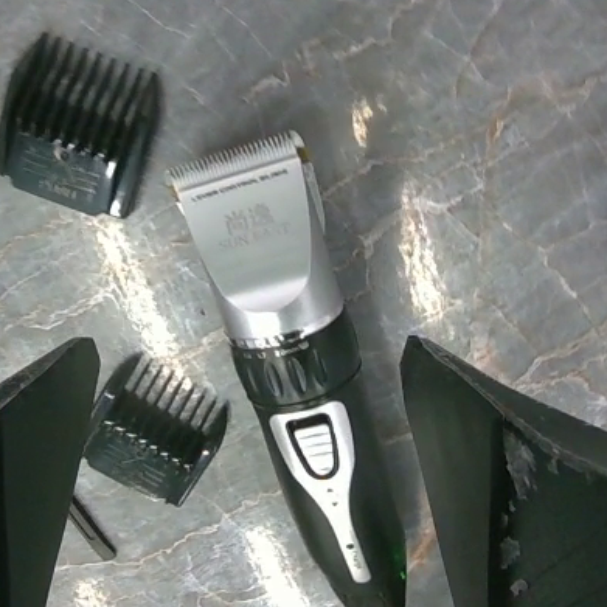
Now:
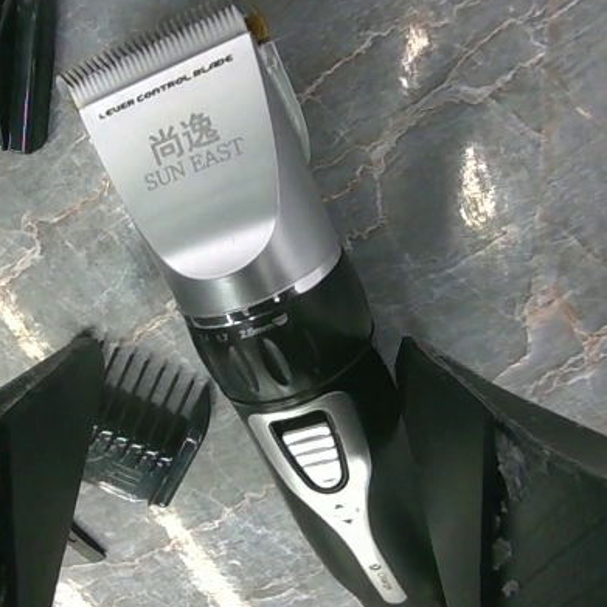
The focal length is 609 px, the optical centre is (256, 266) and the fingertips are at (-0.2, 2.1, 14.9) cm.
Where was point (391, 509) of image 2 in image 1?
[365, 499]
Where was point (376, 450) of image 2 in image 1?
[359, 449]
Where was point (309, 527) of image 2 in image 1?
[301, 514]
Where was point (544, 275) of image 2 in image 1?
[479, 337]
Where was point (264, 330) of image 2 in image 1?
[292, 352]
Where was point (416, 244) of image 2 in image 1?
[391, 308]
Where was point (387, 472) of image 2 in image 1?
[364, 469]
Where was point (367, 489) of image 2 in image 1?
[350, 478]
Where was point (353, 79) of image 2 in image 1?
[356, 190]
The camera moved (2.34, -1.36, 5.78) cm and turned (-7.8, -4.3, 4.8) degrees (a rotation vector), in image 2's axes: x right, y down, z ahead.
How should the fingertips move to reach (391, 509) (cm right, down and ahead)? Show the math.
Match in image 1: (365, 499)
Lens distortion: small
Corrected for the turn = (365, 499) rotated by (7.8, 4.3, -4.8) degrees = (423, 400)
Parallax in y = 400 − 509 = -109 px
Pixels from centre = 400 − 266 = 134 px
Depth = (focal length × move down − pixels from centre × move ahead) ÷ parallax = (609 × (-1.36) − 134 × 5.78) ÷ (-109) = (-828.24 − 774.52) ÷ (-109) = -1602.76 ÷ (-109) = 14.7 cm
Right of the camera = (x − centre x) × depth ÷ focal length = (391 − 256) × 14.7 ÷ 609 = 3.3 cm
Down from the camera = (y − centre y) × depth ÷ focal length = (509 − 266) × 14.7 ÷ 609 = 5.9 cm
From the fingertips = (right, down, depth) − fingertips = (3.3, 5.9, 14.7) − (-0.2, 2.1, 14.9) = (3.5, 3.8, -0.2) cm
Would the fingertips close on that exact spot? no
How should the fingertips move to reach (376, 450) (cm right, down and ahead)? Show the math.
Match in image 1: (359, 449)
Lens distortion: small
Corrected for the turn = (359, 449) rotated by (7.8, 4.3, -4.8) degrees = (414, 353)
Parallax in y = 353 − 450 = -97 px
Pixels from centre = 353 − 266 = 87 px
Depth = (focal length × move down − pixels from centre × move ahead) ÷ parallax = (609 × (-1.36) − 87 × 5.78) ÷ (-97) = (-828.24 − 502.86) ÷ (-97) = -1331.1 ÷ (-97) = 13.7 cm
Right of the camera = (x − centre x) × depth ÷ focal length = (376 − 256) × 13.7 ÷ 609 = 2.7 cm
Down from the camera = (y − centre y) × depth ÷ focal length = (450 − 266) × 13.7 ÷ 609 = 4.1 cm
From the fingertips = (right, down, depth) − fingertips = (2.7, 4.1, 13.7) − (-0.2, 2.1, 14.9) = (2.9, 2.0, -1.2) cm
Would the fingertips close on that exact spot? maybe
